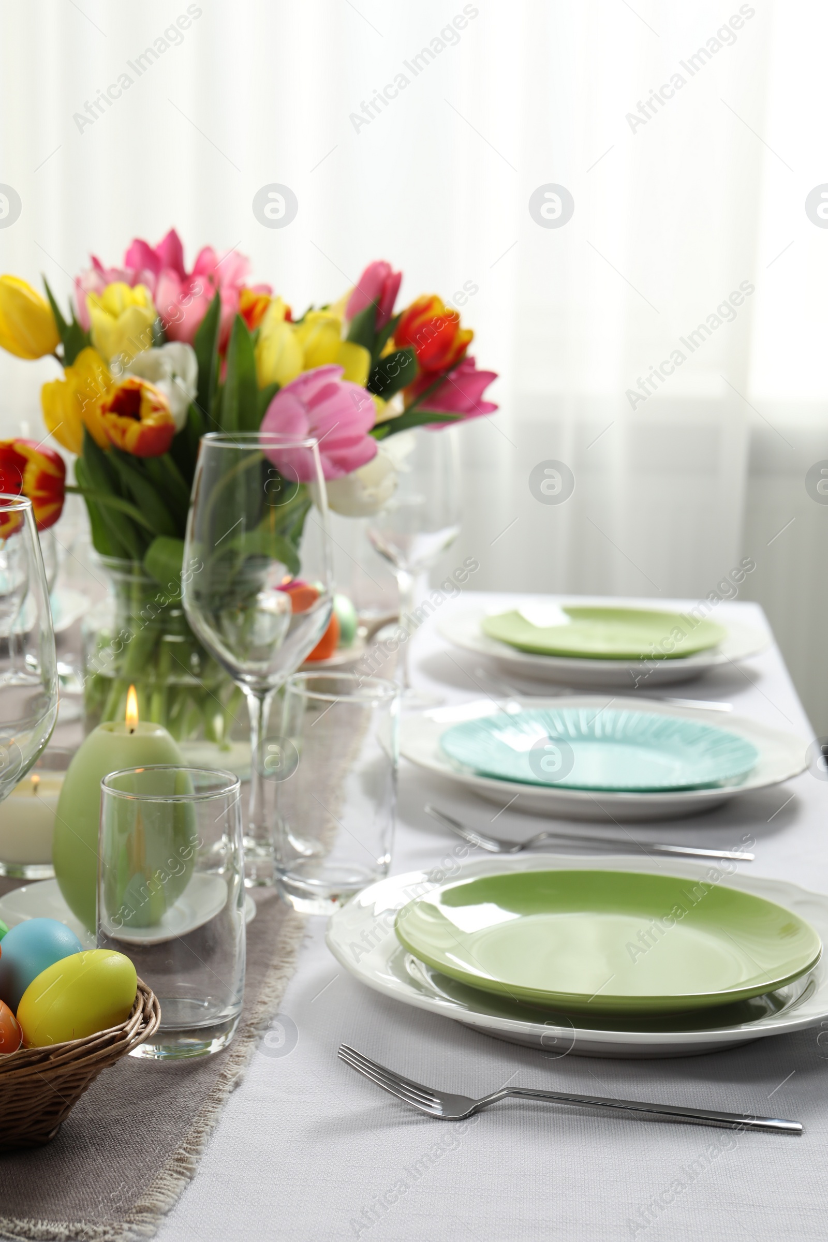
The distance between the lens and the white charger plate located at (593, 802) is 114.6 cm.
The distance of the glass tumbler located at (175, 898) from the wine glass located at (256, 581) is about 24.5 cm.
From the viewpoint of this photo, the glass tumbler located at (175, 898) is 85.8 cm away.
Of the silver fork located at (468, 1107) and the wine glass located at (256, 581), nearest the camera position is the silver fork.
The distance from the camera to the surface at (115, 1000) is 80.8 cm.
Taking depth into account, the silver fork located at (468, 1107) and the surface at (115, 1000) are 16.1 cm apart.
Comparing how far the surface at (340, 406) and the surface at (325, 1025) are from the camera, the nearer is the surface at (325, 1025).
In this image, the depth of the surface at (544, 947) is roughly 94.0 cm.
